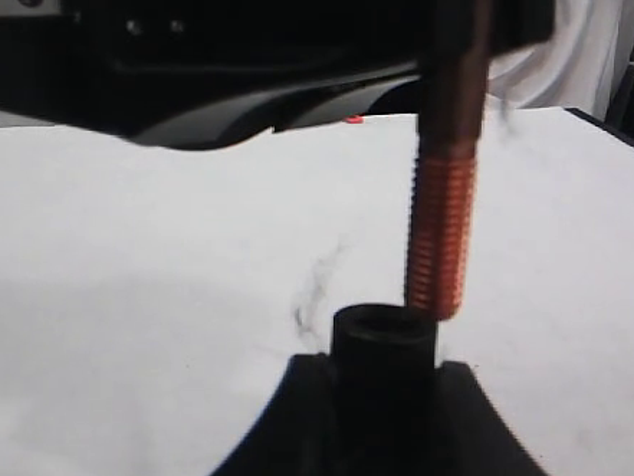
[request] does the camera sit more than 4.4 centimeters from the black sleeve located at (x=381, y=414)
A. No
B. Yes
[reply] B
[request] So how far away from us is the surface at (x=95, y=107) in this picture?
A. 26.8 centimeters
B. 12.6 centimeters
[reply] B
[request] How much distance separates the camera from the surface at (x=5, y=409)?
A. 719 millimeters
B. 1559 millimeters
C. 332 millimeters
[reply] C
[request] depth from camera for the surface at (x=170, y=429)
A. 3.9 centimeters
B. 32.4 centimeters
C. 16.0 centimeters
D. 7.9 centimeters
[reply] B
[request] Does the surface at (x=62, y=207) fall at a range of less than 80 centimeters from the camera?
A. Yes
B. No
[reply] A
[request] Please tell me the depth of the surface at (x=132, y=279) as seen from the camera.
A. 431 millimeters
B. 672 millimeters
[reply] A
